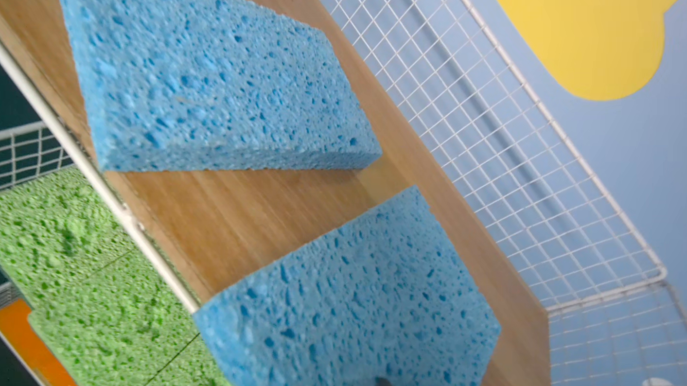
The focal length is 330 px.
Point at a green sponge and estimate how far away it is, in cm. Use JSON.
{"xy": [45, 226], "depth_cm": 20.4}
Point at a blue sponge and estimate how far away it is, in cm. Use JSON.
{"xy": [369, 305], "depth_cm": 10.4}
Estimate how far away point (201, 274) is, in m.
0.097
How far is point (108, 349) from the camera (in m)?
0.196
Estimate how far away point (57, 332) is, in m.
0.186
